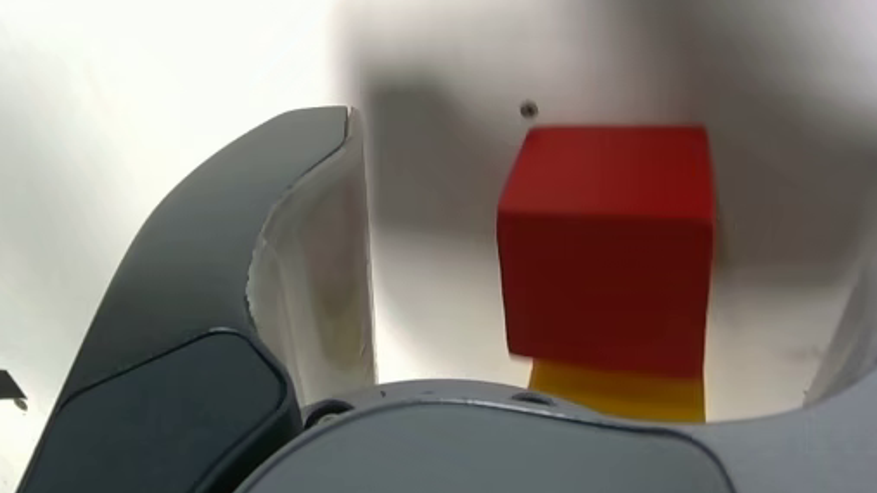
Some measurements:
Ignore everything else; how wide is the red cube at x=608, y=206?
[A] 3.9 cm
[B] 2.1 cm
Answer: [A] 3.9 cm
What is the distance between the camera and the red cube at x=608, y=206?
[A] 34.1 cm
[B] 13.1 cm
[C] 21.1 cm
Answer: [B] 13.1 cm
